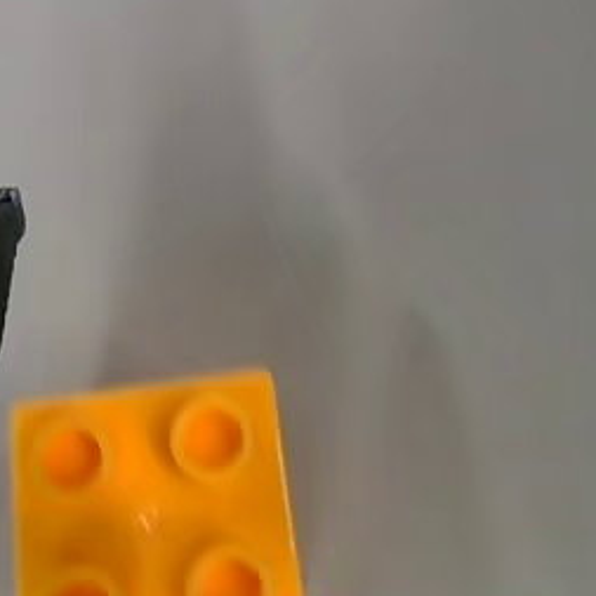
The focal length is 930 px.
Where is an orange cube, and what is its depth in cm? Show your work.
Pixel: (151, 507)
Edge pixels: (17, 551), (287, 513)
Apparent size = sqrt((287 - 17)^2 + (551 - 513)^2) = 273 px
Real size: about 3.1 cm
Distance from the camera = focal length * real size / apparent size = 930 * 3.1 / 273 = 10.6 cm
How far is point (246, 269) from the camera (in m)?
0.149
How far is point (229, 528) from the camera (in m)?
0.107
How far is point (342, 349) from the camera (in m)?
0.143
